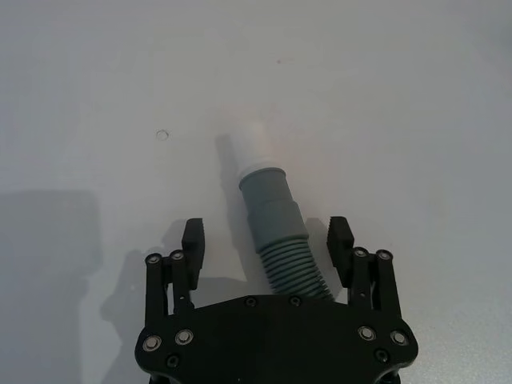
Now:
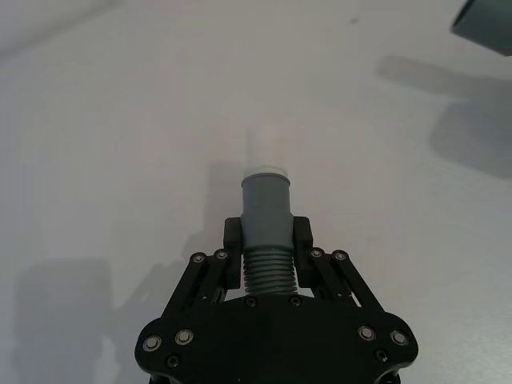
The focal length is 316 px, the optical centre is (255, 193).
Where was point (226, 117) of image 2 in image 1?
[303, 44]
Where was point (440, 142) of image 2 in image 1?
out of view
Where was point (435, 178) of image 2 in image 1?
out of view
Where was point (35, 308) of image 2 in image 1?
[58, 184]
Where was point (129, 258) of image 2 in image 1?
[168, 160]
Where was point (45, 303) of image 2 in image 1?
[69, 182]
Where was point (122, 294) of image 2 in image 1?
[153, 194]
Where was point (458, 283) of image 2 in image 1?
out of view
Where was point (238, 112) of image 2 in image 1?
[318, 43]
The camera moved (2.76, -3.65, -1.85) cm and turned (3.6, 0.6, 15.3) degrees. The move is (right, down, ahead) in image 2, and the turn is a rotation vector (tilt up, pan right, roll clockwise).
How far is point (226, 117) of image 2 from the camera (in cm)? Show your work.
In image 1: (303, 44)
Lens distortion: small
Without the rotation = (303, 44) rotated by (-3.6, -0.6, -15.3) degrees = (261, 61)
Parallax in y = 61 - 117 = -56 px
Pixels from centre = 61 - 193 = -132 px
Depth = (focal length × move down - pixels from centre × move ahead) / parallax = (316 × (-3.65) - (-132) × (-1.85)) / (-56) = (-1153.4 - 244.2) / (-56) = -1397.6 / (-56) = 25.0 cm
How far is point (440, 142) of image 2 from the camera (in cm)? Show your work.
In image 1: out of view, so can't triangulate
Depth by eye ≈ 23.2 cm
